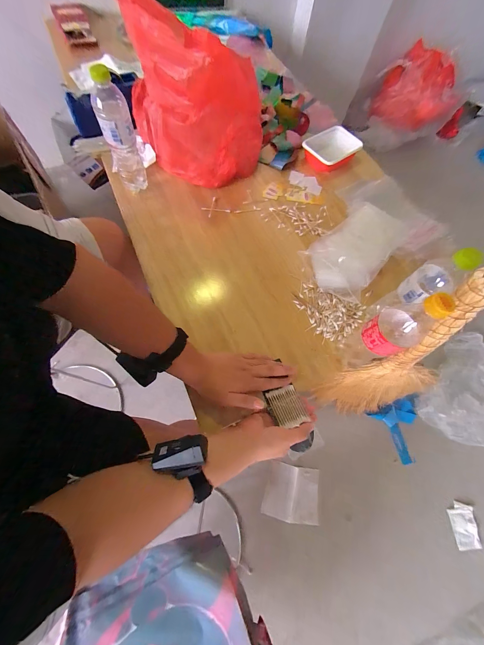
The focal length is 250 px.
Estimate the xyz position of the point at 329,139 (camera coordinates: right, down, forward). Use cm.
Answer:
(25.5, -53.7, 72.2)

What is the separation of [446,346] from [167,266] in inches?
48.12

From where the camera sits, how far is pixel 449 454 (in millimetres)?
917

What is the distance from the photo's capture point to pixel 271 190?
677 mm

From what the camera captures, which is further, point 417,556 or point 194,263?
point 417,556

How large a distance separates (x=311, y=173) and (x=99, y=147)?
0.60 m

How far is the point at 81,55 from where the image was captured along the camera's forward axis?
850 millimetres

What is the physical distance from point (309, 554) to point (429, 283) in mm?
861

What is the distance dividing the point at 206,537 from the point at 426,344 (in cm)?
54.7

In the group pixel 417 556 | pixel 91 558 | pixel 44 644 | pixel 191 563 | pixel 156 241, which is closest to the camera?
pixel 91 558

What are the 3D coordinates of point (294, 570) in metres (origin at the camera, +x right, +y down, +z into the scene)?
(0.156, 0.737, 0.728)

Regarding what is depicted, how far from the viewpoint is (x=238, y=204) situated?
2.097ft

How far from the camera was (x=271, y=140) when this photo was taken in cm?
76.6

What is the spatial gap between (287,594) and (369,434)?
0.55 m

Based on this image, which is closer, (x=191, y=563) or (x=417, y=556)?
(x=191, y=563)

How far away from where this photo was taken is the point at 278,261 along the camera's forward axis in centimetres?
57.9

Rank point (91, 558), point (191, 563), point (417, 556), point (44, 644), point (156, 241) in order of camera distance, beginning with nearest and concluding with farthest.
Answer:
point (91, 558) → point (191, 563) → point (156, 241) → point (44, 644) → point (417, 556)

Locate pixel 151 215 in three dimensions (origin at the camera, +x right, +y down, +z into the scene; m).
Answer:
(-0.217, -0.256, 0.586)

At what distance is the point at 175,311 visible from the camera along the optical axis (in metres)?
0.51

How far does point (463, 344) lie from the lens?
1081mm

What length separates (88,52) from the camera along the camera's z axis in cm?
83.0

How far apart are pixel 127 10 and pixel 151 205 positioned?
1.054ft

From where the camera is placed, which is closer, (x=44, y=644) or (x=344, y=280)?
(x=344, y=280)
